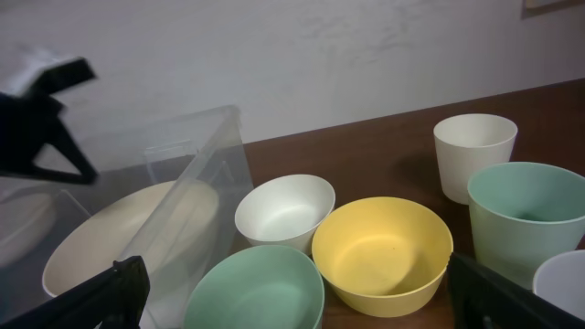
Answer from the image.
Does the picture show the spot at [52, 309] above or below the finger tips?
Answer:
Below.
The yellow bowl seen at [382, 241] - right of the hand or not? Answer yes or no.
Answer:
Yes.
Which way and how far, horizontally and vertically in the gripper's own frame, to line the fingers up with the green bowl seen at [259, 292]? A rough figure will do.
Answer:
3 cm to the left; 17 cm down.
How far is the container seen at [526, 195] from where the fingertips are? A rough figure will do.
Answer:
26 cm.
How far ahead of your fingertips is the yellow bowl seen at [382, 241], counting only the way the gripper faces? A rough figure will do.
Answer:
18 cm.
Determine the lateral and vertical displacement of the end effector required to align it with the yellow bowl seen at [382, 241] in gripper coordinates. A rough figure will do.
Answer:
10 cm to the right; 14 cm down.
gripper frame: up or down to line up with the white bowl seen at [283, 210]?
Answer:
Down.
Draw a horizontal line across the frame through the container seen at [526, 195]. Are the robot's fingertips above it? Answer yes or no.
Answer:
No.
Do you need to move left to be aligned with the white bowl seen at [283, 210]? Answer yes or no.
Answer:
Yes.
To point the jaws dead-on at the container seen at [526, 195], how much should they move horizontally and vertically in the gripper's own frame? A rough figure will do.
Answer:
21 cm to the right; 6 cm down.
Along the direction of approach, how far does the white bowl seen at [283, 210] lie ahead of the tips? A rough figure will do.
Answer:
27 cm.
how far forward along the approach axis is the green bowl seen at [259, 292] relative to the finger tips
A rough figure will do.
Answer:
14 cm.
